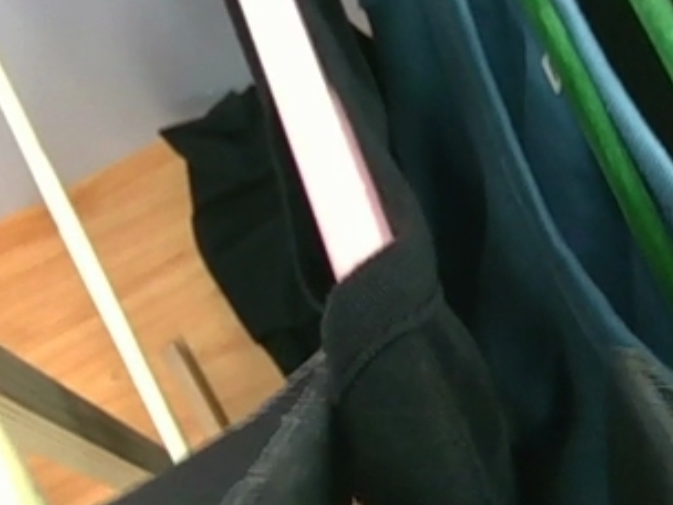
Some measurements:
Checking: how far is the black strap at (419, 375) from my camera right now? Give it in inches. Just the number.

4.7

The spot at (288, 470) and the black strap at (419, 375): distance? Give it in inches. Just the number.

1.1

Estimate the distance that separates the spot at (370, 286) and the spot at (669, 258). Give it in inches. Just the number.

4.5

